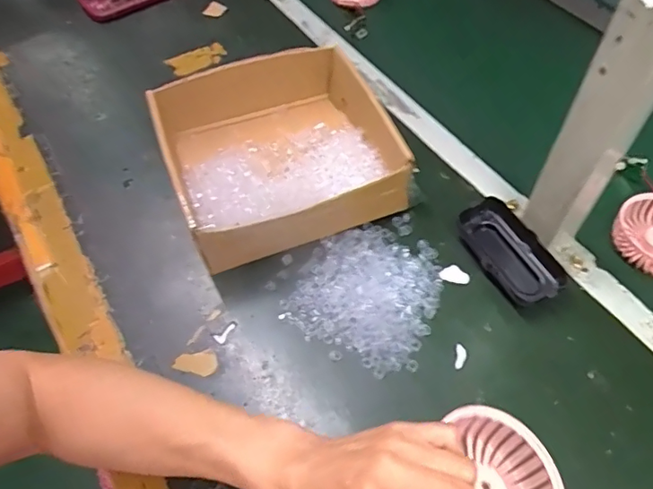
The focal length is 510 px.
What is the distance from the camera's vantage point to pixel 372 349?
1.375ft

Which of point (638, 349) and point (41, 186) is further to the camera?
point (41, 186)

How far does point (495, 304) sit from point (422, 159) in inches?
7.49

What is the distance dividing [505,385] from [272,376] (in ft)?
0.620

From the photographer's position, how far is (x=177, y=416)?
1.156 feet

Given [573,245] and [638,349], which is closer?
[638,349]

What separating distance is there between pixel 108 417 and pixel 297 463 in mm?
127

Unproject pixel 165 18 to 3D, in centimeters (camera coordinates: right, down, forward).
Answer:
(-21.6, -30.7, 71.6)

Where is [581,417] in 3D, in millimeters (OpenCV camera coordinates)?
(200, 136, 386)

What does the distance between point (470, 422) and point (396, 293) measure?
0.420ft

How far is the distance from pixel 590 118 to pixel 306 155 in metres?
0.279

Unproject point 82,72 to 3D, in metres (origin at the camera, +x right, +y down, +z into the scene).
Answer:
(-0.298, -0.211, 0.658)

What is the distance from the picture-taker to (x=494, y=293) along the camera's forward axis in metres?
0.447

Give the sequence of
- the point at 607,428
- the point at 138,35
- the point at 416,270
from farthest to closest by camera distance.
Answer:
1. the point at 138,35
2. the point at 416,270
3. the point at 607,428

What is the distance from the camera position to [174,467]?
34.1 cm

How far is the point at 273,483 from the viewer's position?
321 mm

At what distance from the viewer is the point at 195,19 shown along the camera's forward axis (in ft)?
2.353

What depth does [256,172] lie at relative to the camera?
52.0 cm

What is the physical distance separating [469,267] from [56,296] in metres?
0.369

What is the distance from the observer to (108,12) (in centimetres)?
70.4

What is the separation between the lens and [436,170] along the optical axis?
542mm

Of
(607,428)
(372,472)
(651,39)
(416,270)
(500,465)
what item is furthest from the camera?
(416,270)

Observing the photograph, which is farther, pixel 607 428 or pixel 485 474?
pixel 607 428
